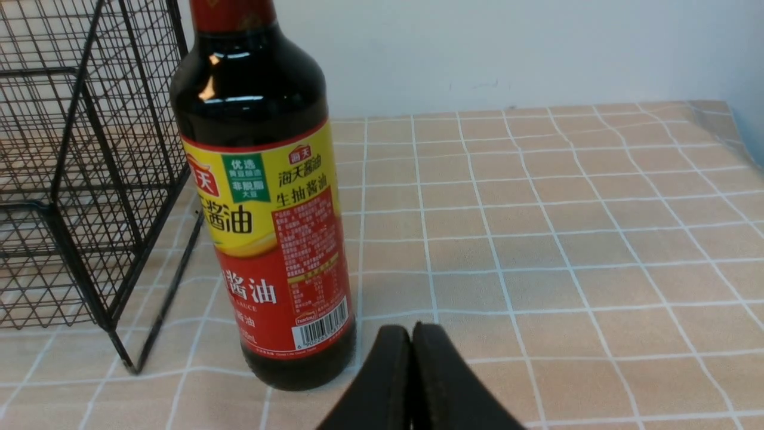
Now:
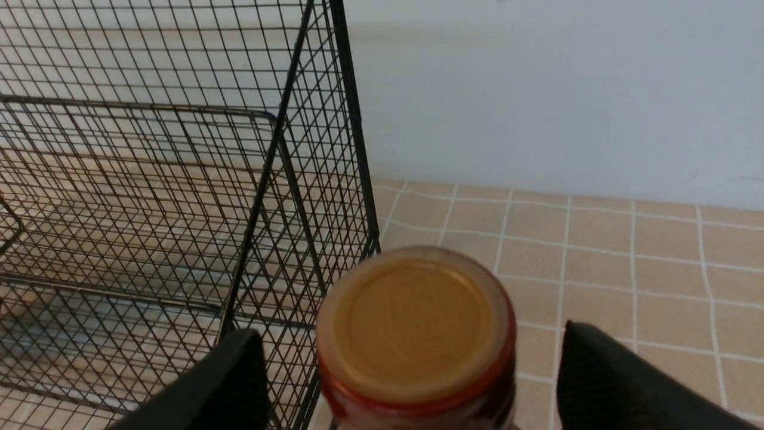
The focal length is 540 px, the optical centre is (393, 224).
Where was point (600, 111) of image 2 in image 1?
[371, 37]
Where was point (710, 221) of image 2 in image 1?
[466, 118]
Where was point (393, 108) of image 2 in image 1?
hidden
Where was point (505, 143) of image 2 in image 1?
hidden
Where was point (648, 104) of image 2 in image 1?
[402, 26]
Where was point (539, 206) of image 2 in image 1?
[342, 126]
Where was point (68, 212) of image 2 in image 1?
out of view
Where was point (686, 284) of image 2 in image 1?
[452, 151]
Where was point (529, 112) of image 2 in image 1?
[319, 44]
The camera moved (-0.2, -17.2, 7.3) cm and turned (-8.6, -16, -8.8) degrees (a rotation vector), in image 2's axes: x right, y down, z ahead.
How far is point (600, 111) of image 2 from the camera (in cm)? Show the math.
Match in image 1: (371, 37)
Lens distortion: small
Without the rotation = (371, 37) rotated by (8.6, 16, 8.8) degrees = (567, -58)
Parallax in y = -58 − 111 = -169 px
Pixels from centre = -58 − 224 = -282 px
Depth = (focal length × move down − pixels from centre × move ahead) / parallax = (540 × (-17.2) − (-282) × 7.3) / (-169) = (-9288 − (-2058.6)) / (-169) = -7229.4 / (-169) = 42.8 cm
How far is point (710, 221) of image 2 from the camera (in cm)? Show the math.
Match in image 1: (466, 118)
Lens distortion: small
Without the rotation = (466, 118) rotated by (8.6, 16, 8.8) degrees = (662, 44)
Parallax in y = 44 − 221 = -177 px
Pixels from centre = 44 − 224 = -180 px
Depth = (focal length × move down − pixels from centre × move ahead) / parallax = (540 × (-17.2) − (-180) × 7.3) / (-177) = (-9288 − (-1314)) / (-177) = -7974 / (-177) = 45.1 cm
